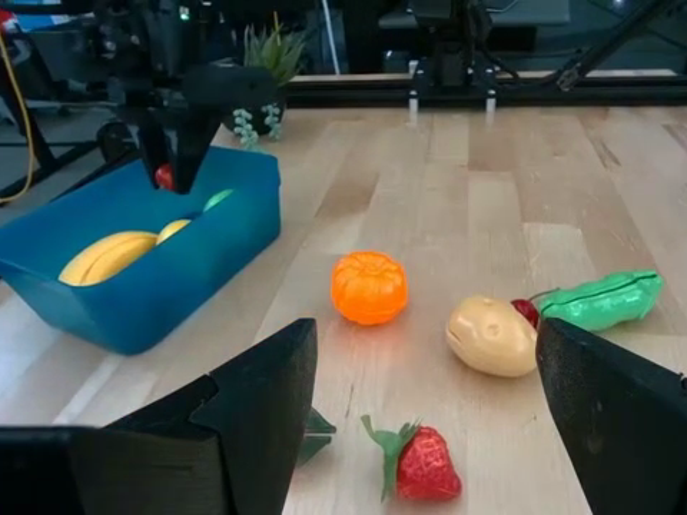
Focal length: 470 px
Looking at this photo, what's the depth of the strawberry at [422, 461]? Use a full sentence.
The depth at the strawberry at [422, 461] is 20.2 centimeters.

Give an estimate of the distance between the green pea pod at [603, 299] and the potato at [491, 334]. Use a full sentence.
The green pea pod at [603, 299] and the potato at [491, 334] are 7.8 centimeters apart.

Is it the case that pixel [511, 143] is closer to the camera than pixel [213, 115]?
No

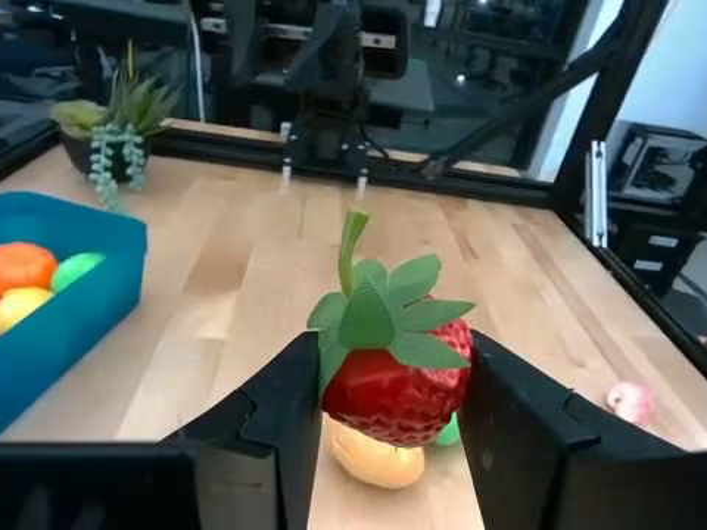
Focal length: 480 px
Looking at this photo, what's the depth of the red toy strawberry at [395, 377]? Use a full sentence.
The depth at the red toy strawberry at [395, 377] is 8.6 centimeters.

Give an estimate of the distance between the red toy strawberry at [395, 377] and pixel [270, 103]. Use a full sentence.
The red toy strawberry at [395, 377] and pixel [270, 103] are 95.3 centimeters apart.

Is it the case that pixel [270, 103] is closer to the camera than pixel [417, 373]?
No

